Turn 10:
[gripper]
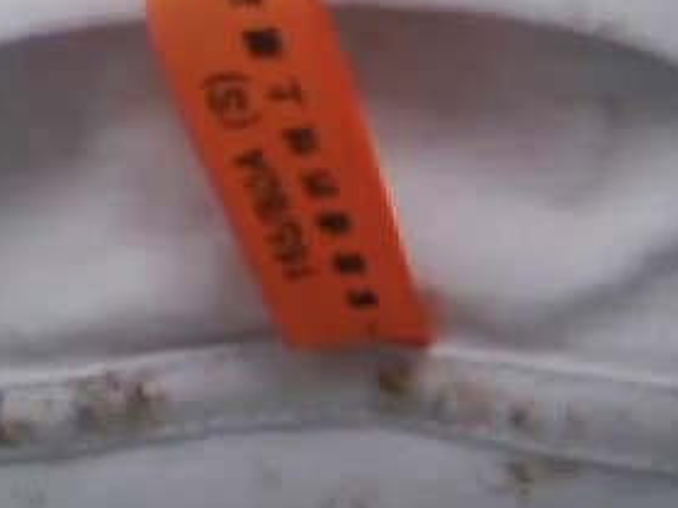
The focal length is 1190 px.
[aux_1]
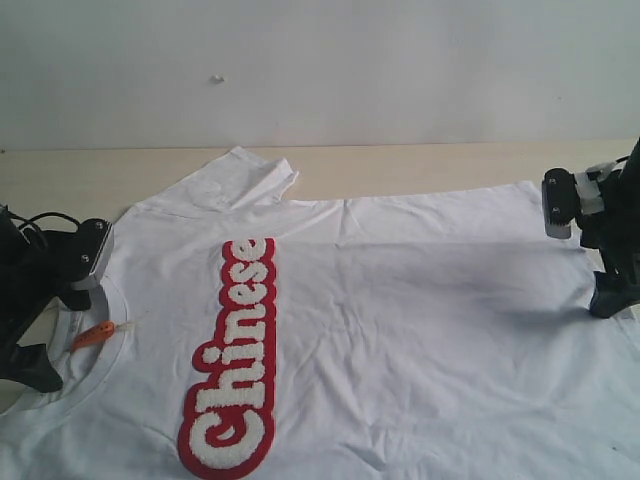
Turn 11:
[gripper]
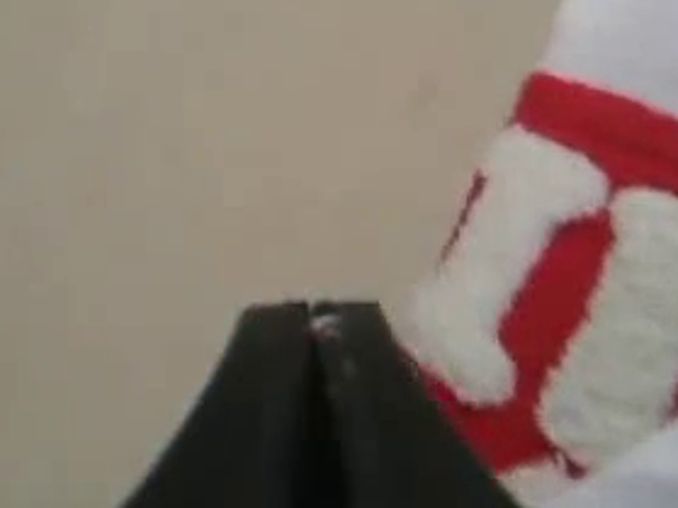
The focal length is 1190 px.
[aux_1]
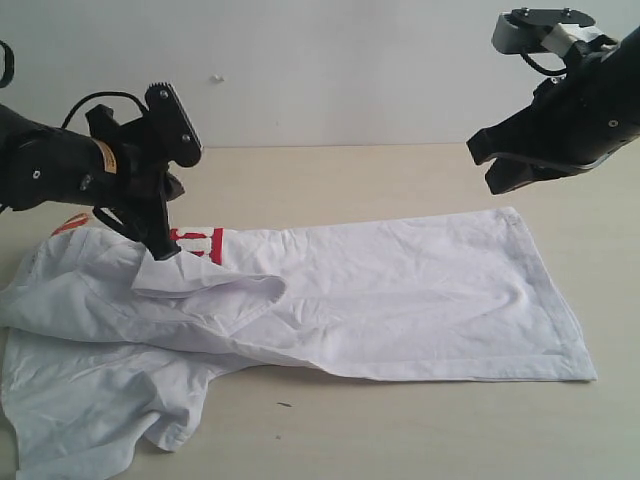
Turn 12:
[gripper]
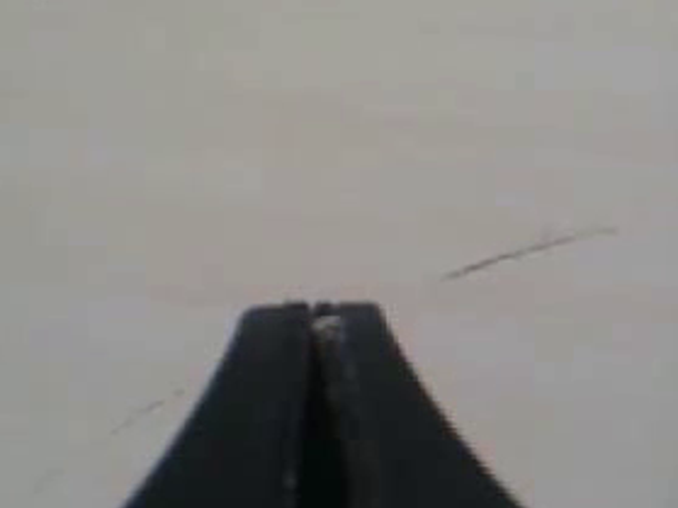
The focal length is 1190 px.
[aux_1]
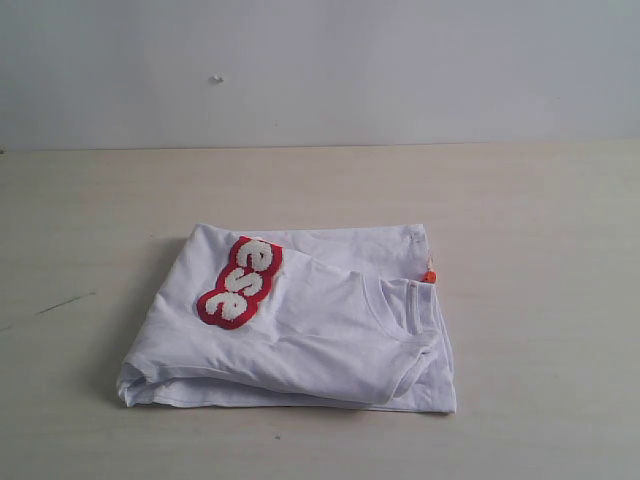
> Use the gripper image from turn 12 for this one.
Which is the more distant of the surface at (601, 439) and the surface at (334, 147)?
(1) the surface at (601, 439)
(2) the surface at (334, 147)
2
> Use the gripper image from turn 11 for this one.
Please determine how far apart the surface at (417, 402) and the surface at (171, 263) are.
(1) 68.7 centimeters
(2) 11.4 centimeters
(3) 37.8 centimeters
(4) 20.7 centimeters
4
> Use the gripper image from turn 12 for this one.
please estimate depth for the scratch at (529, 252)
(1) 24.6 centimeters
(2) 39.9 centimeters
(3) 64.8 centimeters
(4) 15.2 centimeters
2
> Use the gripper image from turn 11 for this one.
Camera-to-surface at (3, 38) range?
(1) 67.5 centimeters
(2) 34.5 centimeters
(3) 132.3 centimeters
2
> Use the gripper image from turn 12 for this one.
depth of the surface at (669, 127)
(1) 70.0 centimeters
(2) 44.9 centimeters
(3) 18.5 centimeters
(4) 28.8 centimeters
2
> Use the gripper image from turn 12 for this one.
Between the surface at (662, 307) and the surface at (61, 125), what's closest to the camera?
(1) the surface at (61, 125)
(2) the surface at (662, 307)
2
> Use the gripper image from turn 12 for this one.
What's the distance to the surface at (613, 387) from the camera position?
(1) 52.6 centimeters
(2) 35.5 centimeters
2
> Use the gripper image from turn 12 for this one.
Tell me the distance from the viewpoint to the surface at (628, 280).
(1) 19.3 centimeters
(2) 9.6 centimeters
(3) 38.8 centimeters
3
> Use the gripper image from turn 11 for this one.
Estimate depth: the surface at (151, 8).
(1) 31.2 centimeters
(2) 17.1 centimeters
1
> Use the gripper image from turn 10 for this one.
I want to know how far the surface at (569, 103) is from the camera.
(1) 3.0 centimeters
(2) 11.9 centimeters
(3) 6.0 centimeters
2
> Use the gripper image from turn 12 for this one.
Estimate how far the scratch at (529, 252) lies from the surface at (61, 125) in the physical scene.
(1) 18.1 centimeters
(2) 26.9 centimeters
1
